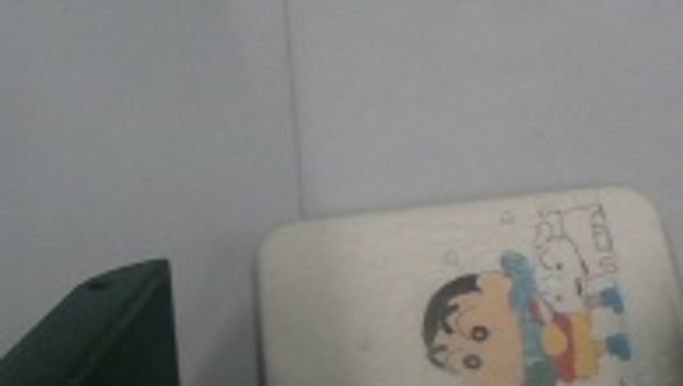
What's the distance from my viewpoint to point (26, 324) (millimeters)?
roughly 109 mm
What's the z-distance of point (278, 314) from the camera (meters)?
roughly 0.103 m
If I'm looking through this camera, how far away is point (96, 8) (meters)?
roughly 0.131 m
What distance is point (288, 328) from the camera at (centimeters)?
roughly 10.2 cm
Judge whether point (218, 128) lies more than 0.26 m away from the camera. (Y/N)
N
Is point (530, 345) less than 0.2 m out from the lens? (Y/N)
Y
